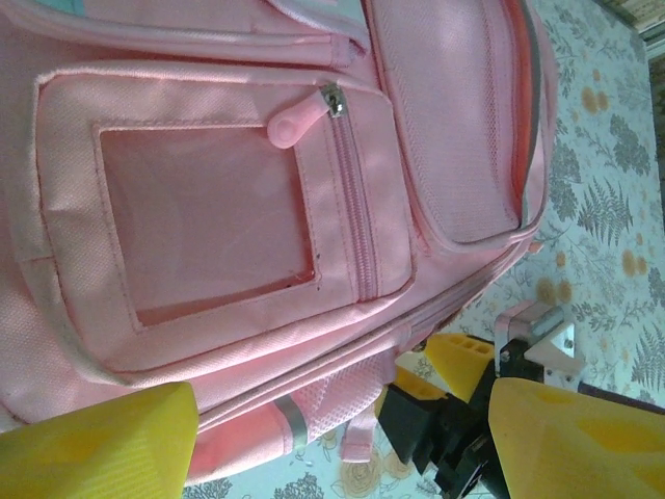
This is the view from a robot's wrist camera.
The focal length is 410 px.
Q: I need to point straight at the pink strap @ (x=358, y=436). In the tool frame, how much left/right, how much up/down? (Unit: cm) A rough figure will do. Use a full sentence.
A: The gripper should go 1 cm to the right and 18 cm down.
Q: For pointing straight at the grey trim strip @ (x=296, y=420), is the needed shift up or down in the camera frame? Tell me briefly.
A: In the picture, down.
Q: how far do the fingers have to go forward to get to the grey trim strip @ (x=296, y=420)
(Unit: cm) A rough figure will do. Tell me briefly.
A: Approx. 8 cm.
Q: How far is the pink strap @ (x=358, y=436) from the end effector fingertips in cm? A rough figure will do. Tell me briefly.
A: roughly 23 cm
